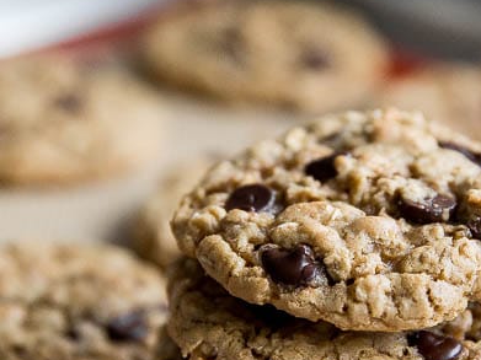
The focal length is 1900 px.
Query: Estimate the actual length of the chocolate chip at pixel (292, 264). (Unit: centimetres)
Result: 1.2 centimetres
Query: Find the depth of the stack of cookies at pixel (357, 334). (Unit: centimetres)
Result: 34.3 centimetres
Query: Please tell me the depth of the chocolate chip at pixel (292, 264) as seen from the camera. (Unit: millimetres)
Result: 334 millimetres
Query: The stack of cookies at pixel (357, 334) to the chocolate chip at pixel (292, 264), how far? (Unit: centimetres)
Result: 2.0 centimetres
